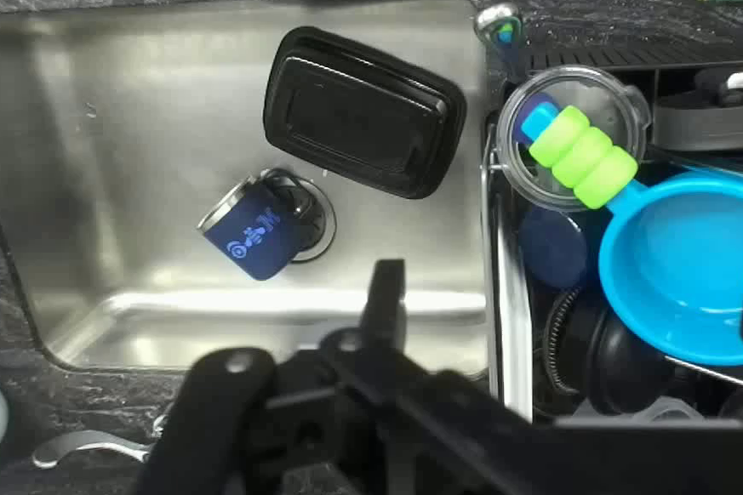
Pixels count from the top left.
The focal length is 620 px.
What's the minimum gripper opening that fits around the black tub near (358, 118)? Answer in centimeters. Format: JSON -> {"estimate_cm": 14.5}
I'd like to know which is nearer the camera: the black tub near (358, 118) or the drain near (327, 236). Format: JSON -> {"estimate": "black tub"}
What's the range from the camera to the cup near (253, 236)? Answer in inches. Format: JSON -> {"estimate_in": 27.9}
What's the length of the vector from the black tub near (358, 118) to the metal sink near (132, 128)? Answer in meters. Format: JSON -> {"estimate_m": 0.294}
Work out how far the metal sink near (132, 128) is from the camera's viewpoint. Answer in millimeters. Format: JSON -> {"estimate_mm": 748}
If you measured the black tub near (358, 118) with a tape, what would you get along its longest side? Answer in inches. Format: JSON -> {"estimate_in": 8.4}
